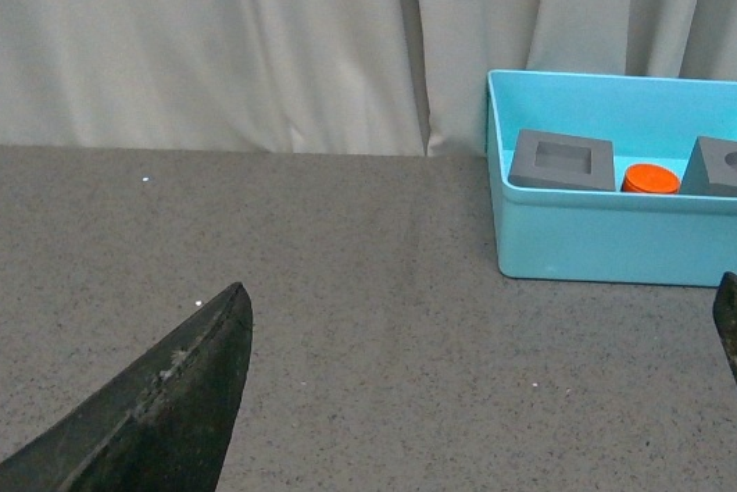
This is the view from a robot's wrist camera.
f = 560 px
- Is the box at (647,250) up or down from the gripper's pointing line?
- down
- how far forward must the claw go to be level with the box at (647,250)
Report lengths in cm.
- 29.6 centimetres
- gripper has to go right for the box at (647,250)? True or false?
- true
